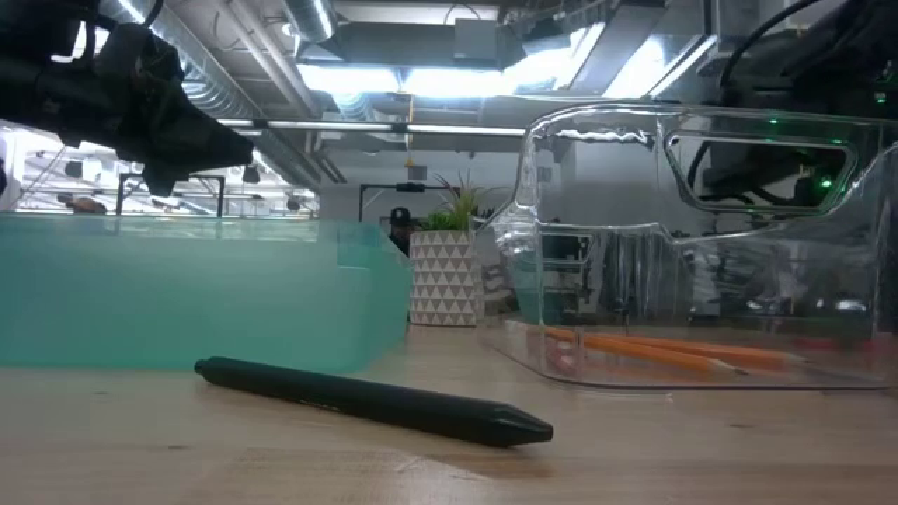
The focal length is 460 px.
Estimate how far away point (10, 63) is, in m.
0.35
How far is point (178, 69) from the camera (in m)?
0.44
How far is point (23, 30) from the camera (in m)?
0.36
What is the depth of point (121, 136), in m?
0.37
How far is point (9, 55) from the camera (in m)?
0.35
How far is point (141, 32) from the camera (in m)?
0.33
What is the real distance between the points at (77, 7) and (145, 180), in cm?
14.7
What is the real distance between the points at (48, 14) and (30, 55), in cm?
3.5
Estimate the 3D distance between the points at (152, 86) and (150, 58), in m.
0.02
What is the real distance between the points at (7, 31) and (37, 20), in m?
0.03
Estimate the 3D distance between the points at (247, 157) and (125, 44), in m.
0.13
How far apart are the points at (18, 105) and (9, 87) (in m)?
0.01
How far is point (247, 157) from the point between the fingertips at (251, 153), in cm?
0.7
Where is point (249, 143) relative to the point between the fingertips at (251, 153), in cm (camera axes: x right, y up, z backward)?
0.2, 0.7, 1.0
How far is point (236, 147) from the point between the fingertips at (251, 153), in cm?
1.9
